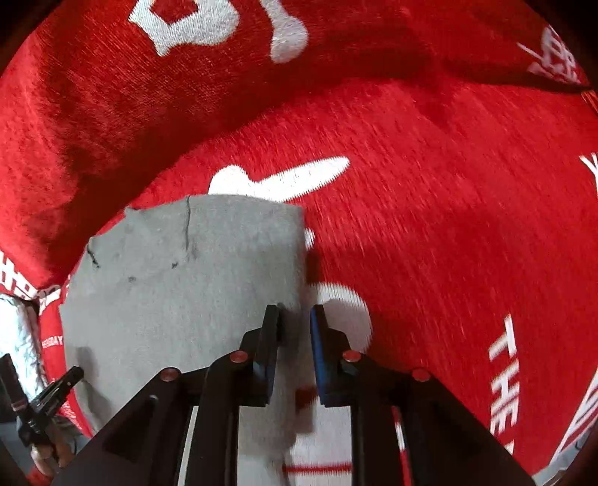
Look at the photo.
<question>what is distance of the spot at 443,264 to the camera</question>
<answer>I'd say 11 centimetres.</answer>
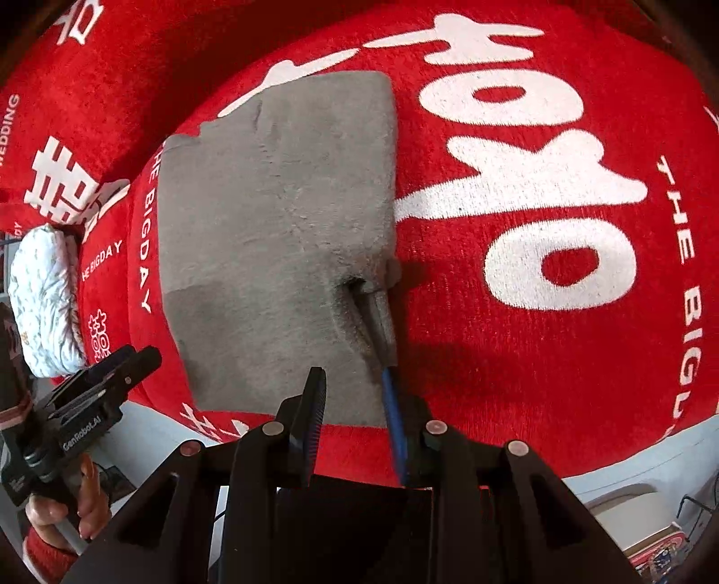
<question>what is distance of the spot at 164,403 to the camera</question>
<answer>I'd say 36 centimetres.</answer>
